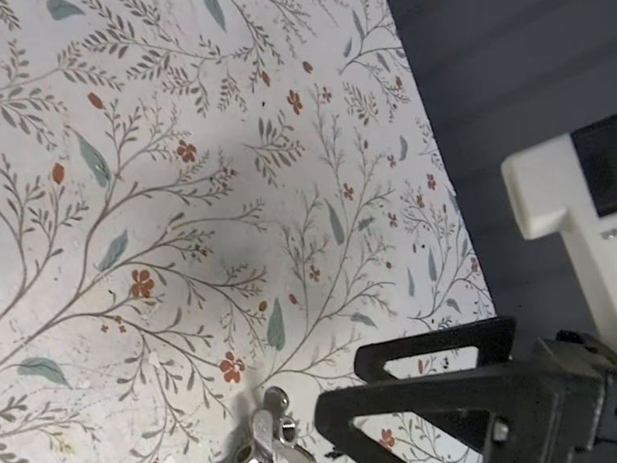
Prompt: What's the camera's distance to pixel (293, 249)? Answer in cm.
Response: 39.3 cm

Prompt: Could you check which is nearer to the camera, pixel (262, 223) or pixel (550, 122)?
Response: Pixel (262, 223)

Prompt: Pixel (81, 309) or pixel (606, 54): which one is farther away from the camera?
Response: Pixel (606, 54)

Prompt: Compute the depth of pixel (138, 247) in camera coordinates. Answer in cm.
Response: 28.6 cm

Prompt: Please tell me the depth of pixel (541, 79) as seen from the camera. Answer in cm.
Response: 60.4 cm

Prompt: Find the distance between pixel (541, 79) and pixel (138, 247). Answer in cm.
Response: 45.3 cm

